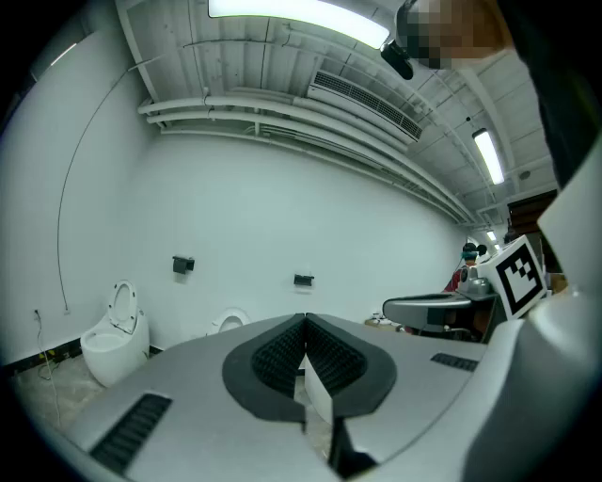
**I want to know how far pixel (335, 136) is from the camera. Measure in metres.**
1.28

**Please tell me the depth of pixel (320, 154) as seen from the camera. Measure in metres.**
1.51

**Give me the range from the camera to pixel (235, 247). Measure in metres.**
1.24

